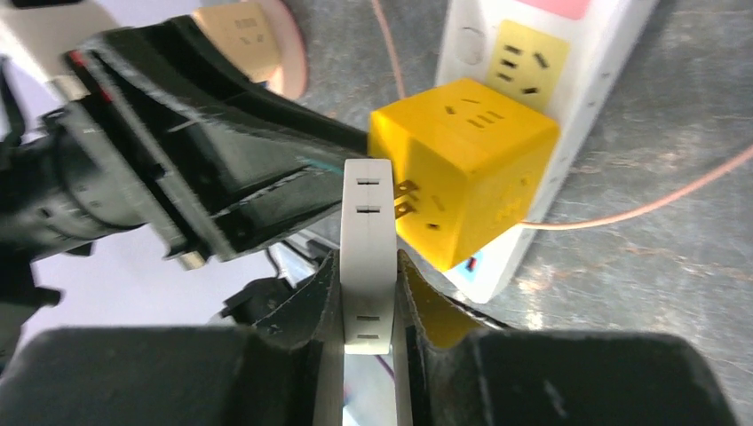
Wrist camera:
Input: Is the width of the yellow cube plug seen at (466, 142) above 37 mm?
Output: Yes.
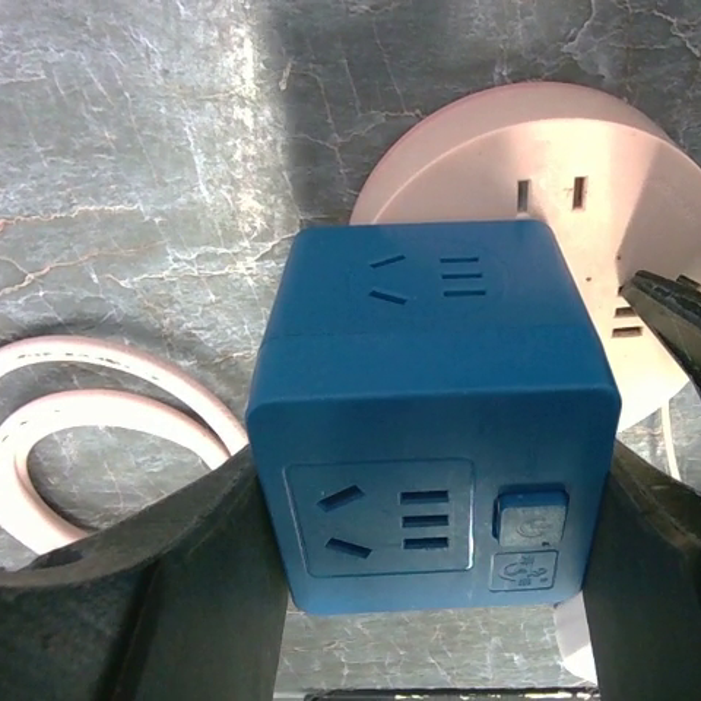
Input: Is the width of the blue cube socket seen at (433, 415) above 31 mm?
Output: Yes.
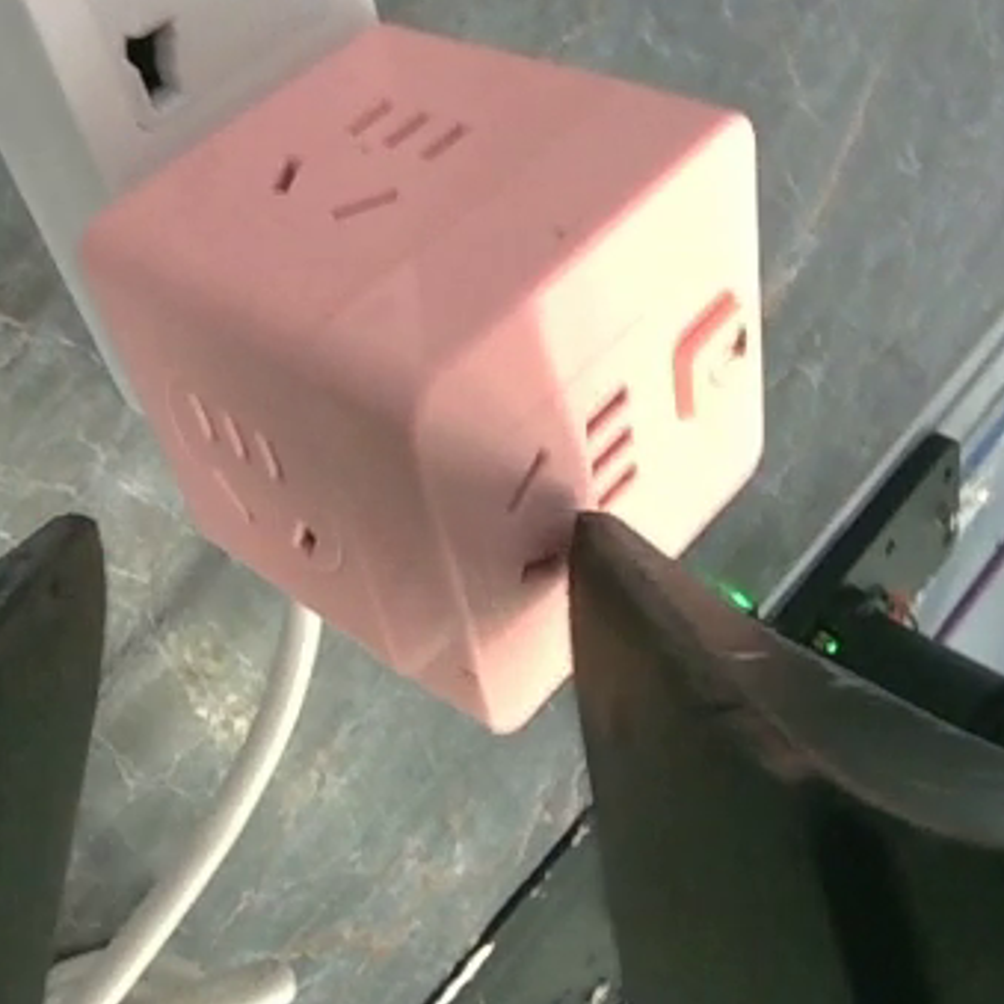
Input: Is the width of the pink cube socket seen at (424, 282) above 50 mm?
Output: Yes.
